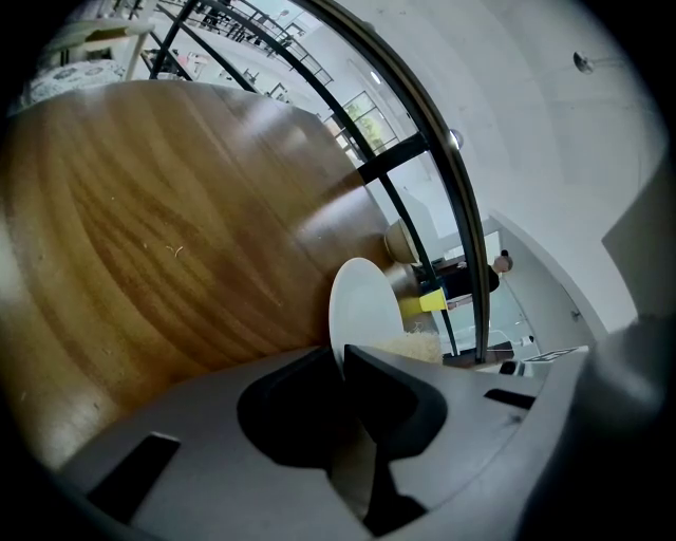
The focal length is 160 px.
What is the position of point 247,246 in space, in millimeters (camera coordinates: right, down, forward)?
(-52, -13, 83)

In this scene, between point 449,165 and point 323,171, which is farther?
point 449,165

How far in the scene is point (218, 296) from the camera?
2.46 inches

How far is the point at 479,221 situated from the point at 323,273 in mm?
590

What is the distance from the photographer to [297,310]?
0.098 m

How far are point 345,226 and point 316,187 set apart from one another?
61mm

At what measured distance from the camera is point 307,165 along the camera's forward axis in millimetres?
180

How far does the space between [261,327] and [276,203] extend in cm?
9.0

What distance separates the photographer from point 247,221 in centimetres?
8.8

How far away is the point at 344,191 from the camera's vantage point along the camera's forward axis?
246mm

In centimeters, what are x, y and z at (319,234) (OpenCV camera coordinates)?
(-1.8, -3.4, 14.7)

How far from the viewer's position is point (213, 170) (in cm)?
7.6

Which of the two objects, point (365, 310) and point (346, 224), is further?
point (346, 224)

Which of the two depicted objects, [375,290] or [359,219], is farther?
[359,219]

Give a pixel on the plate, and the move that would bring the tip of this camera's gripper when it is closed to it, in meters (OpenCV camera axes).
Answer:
[363,305], offset (0.016, -0.019, 0.039)

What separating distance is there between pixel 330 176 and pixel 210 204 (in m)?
0.194

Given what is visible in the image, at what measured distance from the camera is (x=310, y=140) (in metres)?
0.218

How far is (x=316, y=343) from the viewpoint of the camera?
0.337 ft
